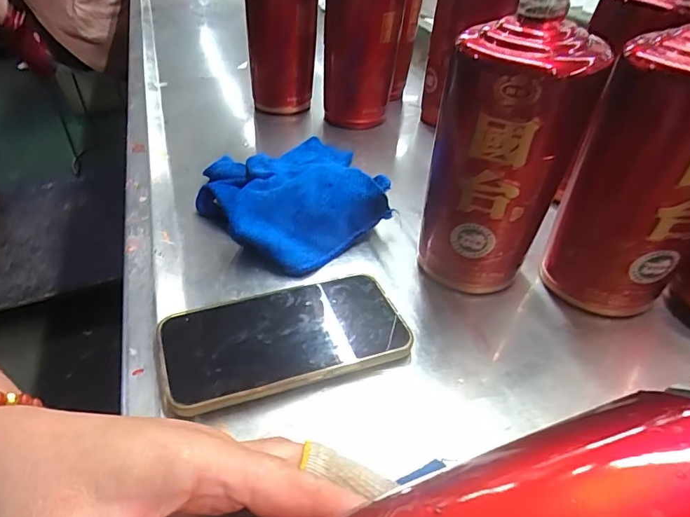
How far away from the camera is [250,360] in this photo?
296mm

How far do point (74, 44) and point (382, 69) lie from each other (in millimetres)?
1113

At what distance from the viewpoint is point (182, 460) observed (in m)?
0.15

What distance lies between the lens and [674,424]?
0.497 ft

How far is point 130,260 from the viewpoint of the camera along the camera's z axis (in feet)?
1.21

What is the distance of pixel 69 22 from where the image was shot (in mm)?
1216

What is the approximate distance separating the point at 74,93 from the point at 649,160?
2033mm

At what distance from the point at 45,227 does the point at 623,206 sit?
1457 millimetres

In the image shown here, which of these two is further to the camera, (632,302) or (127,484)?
(632,302)

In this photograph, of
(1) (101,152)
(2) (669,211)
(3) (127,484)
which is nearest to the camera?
(3) (127,484)

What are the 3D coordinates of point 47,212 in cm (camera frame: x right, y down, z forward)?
(-89.1, -13.7, 134.3)

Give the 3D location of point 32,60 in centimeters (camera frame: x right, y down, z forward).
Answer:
(-84.1, -53.4, 120.1)

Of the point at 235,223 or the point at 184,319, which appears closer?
the point at 184,319

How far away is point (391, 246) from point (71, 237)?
4.118ft

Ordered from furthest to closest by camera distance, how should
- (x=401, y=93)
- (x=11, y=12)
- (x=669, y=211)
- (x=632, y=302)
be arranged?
1. (x=11, y=12)
2. (x=401, y=93)
3. (x=632, y=302)
4. (x=669, y=211)

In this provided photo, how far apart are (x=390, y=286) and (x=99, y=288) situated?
102.1cm

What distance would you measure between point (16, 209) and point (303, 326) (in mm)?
1401

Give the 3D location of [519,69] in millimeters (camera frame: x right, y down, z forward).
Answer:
(89, -98, 262)

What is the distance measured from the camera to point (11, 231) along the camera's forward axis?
1.26m

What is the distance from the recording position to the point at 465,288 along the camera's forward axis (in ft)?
1.20

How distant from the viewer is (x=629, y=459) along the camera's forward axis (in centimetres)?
15.0

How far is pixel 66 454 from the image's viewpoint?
0.15 meters
